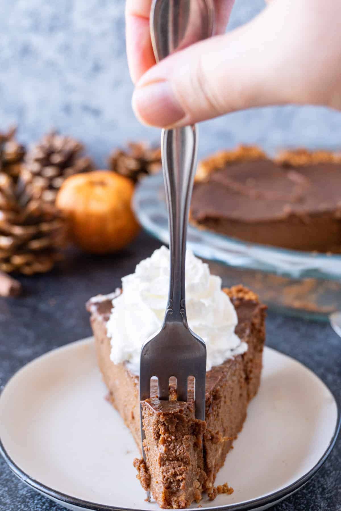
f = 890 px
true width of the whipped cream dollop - 6 centimeters.
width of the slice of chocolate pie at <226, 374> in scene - 7 centimeters.
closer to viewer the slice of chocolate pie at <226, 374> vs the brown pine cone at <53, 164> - The slice of chocolate pie.
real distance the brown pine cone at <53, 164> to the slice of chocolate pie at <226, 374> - 28 centimeters.
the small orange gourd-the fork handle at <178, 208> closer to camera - The fork handle.
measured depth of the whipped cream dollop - 39 centimeters.
